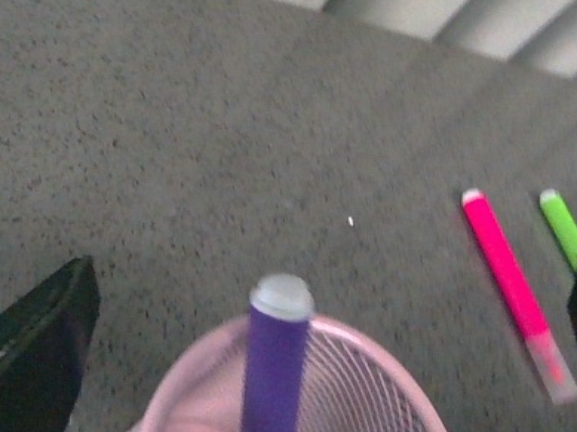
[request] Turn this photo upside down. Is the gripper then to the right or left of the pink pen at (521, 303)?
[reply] right
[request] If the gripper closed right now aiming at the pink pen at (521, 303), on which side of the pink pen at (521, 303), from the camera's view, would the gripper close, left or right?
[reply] left
